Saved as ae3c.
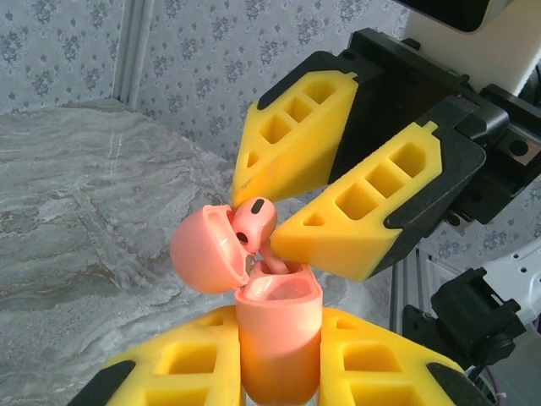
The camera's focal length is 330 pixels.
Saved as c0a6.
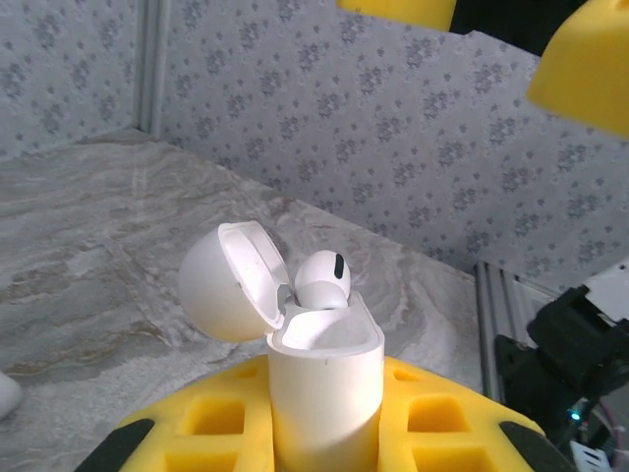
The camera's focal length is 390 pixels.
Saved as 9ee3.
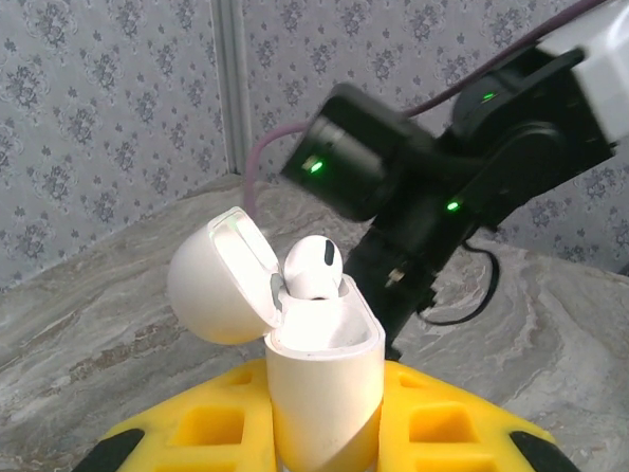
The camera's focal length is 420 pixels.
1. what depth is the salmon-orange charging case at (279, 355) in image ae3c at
2.7 inches
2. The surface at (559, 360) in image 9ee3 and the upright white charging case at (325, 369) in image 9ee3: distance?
18.6 inches
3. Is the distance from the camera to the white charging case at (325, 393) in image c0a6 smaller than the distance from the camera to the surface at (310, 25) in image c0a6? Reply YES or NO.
YES
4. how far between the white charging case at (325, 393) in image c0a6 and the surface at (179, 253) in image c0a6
18.3 inches
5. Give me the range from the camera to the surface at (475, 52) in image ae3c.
4.8 inches
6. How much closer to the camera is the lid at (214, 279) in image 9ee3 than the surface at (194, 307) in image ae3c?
12.3 inches
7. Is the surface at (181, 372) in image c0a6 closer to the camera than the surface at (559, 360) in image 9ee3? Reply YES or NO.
YES
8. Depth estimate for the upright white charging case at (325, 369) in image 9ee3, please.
2.5 inches
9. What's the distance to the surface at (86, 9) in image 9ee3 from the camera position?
21.3 inches
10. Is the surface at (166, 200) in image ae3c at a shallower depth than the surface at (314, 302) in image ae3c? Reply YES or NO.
NO
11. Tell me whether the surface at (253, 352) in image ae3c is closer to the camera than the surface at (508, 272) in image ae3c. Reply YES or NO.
YES
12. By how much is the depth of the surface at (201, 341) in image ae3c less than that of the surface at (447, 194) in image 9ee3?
5.9 inches
